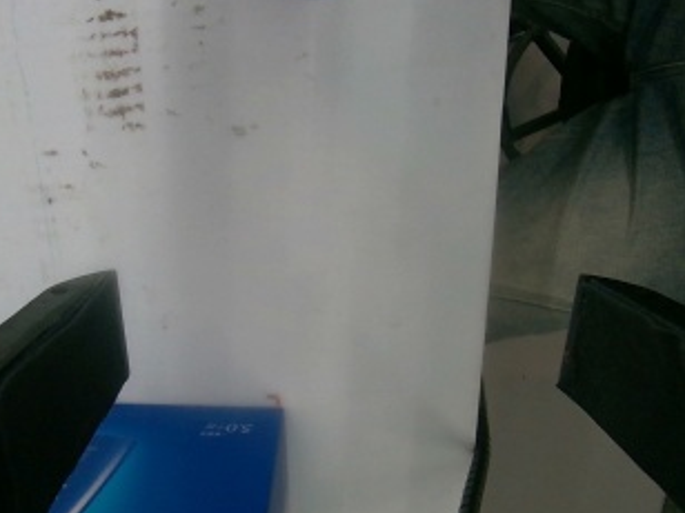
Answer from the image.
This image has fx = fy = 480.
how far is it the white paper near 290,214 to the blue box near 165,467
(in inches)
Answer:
About 6.8 in.
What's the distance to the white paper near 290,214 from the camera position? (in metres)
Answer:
About 0.314 m.
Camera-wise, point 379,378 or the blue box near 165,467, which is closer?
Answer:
The blue box near 165,467.
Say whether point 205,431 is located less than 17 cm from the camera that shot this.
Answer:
No.
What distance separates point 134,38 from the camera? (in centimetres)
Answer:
About 28.5 cm.
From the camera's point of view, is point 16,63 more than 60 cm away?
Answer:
No.
